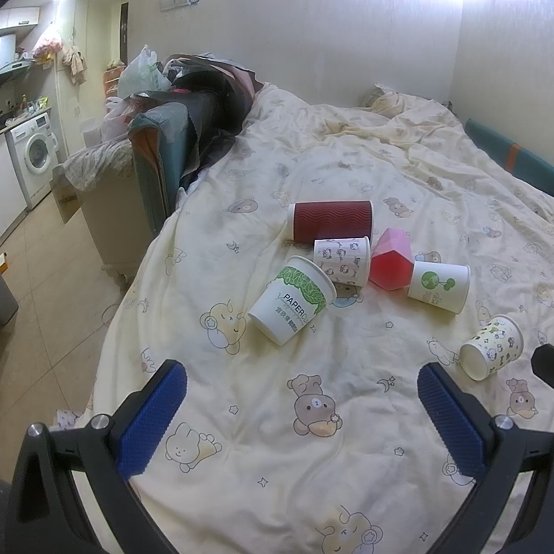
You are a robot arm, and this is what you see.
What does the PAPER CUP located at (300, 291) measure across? 5.9 centimeters
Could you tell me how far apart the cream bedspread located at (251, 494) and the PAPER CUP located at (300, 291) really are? 20.2 centimeters
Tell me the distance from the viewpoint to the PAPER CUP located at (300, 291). 28.5 centimeters
